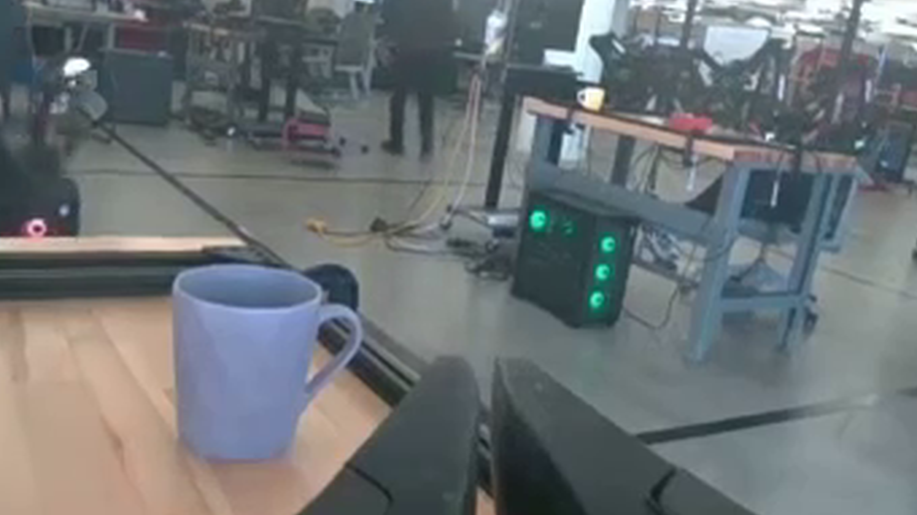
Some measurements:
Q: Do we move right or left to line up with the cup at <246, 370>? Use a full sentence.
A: The lateral correction needed for the cup at <246, 370> is to the left.
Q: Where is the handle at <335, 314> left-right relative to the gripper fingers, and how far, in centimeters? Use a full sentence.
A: The TCP must translate sideways to align with the handle at <335, 314>, by 5.1 centimetres left.
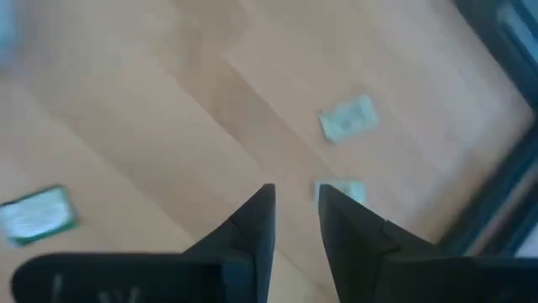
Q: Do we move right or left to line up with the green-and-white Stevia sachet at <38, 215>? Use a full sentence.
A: The lateral correction needed for the green-and-white Stevia sachet at <38, 215> is to the left.
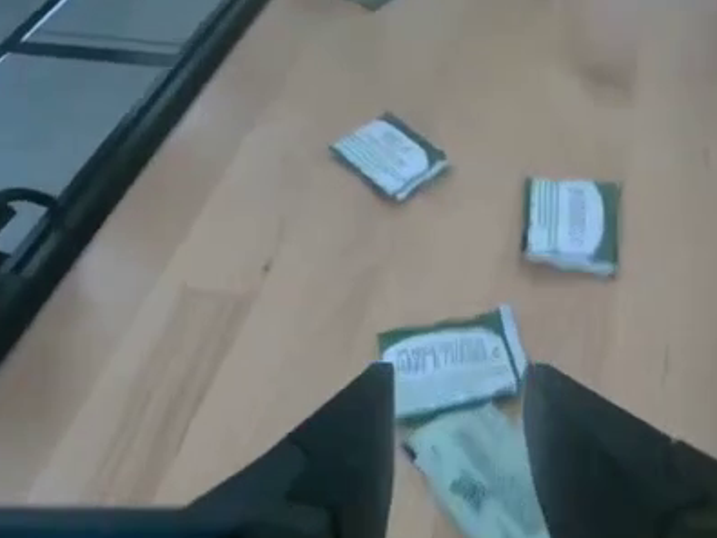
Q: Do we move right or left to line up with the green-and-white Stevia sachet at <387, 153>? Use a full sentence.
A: The lateral correction needed for the green-and-white Stevia sachet at <387, 153> is to the left.
